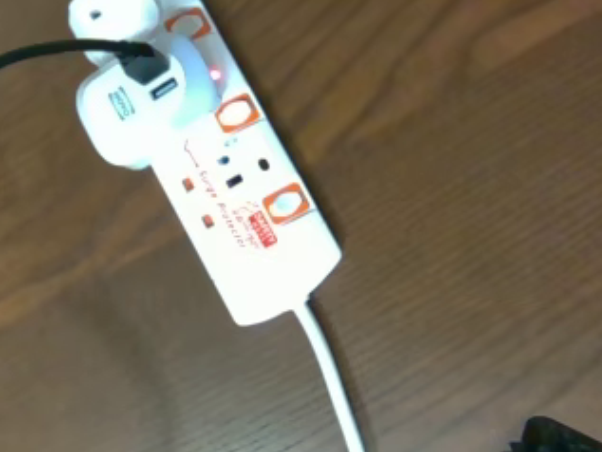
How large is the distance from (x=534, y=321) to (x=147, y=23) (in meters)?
0.25

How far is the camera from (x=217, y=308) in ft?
1.13

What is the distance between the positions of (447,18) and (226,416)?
0.798ft

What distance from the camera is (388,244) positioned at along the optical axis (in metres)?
0.34

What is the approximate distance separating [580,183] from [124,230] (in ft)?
0.78

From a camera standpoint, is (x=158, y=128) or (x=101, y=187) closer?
(x=158, y=128)

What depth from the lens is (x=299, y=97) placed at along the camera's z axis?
13.67 inches

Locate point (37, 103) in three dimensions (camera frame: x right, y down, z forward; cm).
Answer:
(-15.8, -7.5, 35.3)

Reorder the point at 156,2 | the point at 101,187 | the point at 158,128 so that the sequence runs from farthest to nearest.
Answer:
1. the point at 101,187
2. the point at 156,2
3. the point at 158,128

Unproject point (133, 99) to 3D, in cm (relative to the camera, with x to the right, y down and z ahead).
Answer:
(-8.1, -6.2, 29.4)

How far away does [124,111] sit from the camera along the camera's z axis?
0.967ft

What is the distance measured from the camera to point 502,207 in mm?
340

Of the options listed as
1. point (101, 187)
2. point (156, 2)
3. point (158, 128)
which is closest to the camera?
point (158, 128)

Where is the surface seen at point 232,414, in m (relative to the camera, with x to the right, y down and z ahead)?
(-0.039, 0.106, 0.341)

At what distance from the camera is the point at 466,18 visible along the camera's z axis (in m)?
0.34

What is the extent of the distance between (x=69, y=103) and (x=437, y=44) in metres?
0.21

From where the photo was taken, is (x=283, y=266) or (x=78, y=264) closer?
(x=283, y=266)

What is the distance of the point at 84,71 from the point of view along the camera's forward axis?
35.3cm

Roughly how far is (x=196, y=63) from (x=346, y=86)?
88mm

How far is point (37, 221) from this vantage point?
1.151 ft

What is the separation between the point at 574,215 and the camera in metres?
0.34

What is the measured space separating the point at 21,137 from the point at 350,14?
201 mm

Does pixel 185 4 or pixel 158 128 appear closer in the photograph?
pixel 158 128
